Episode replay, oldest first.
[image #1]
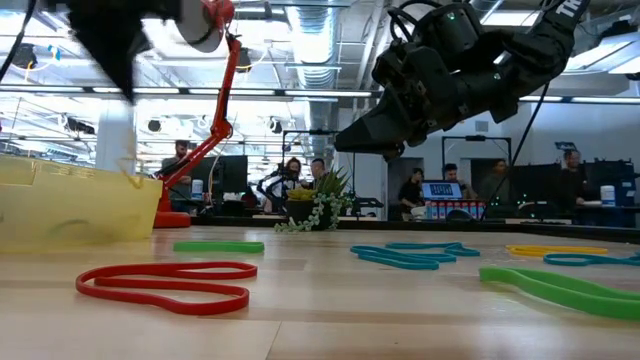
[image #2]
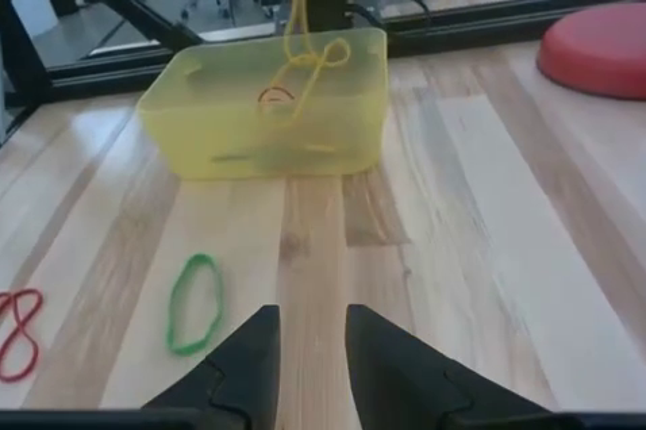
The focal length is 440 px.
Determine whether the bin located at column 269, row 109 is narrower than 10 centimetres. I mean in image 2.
no

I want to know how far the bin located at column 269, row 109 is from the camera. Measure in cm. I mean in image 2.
Roughly 31.0 centimetres from the viewpoint.

